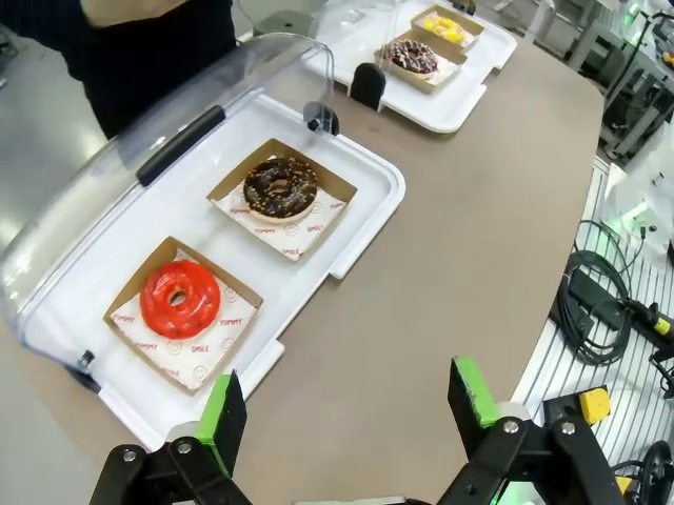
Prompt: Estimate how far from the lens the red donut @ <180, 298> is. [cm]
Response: about 40.7cm

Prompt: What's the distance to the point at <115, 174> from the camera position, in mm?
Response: about 283mm

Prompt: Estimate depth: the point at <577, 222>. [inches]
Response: about 21.1in

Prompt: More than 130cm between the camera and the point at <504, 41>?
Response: no

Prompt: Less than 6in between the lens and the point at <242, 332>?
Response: no

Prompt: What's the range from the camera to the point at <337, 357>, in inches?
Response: about 16.3in

